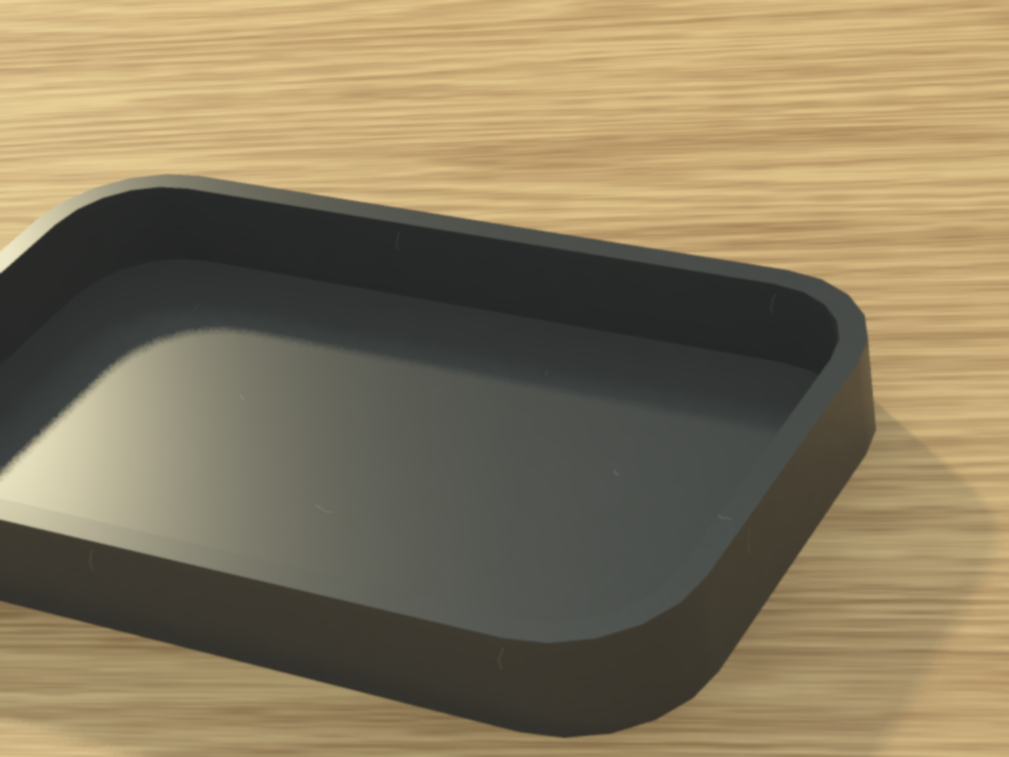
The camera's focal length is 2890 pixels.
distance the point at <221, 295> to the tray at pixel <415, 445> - 9.4 cm
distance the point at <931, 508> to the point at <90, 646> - 18.8 cm
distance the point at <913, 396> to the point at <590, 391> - 7.6 cm
